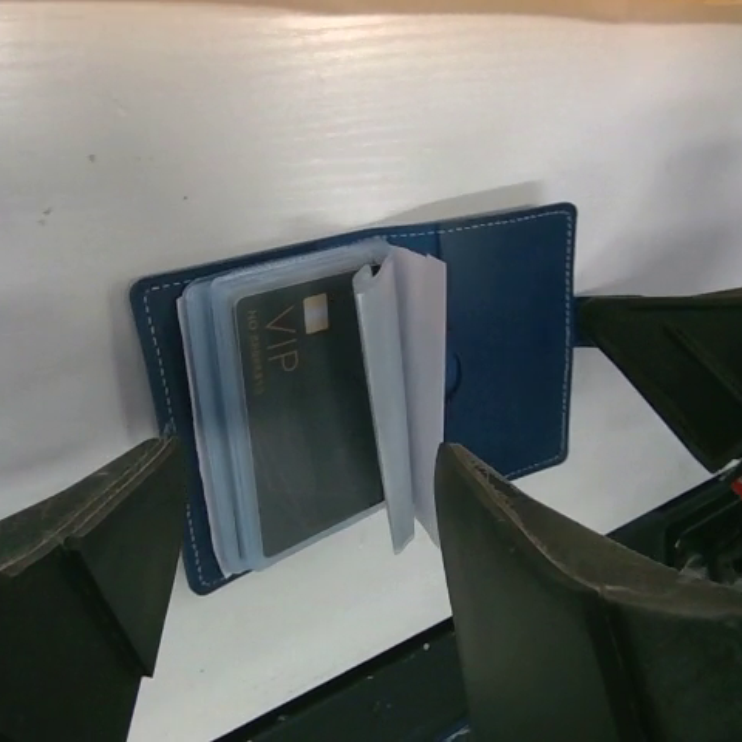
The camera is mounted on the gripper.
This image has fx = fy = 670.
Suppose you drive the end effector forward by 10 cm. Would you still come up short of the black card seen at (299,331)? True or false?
False.

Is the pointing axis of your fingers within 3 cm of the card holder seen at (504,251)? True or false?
False.

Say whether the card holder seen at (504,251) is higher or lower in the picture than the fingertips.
In the picture, the card holder seen at (504,251) appears higher than the fingertips.

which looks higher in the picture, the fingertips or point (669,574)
The fingertips are higher in the picture.

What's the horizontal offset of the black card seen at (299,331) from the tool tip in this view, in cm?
Close to 0.5 cm left.

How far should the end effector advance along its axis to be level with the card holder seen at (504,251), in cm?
9.9 cm from the fingertips.

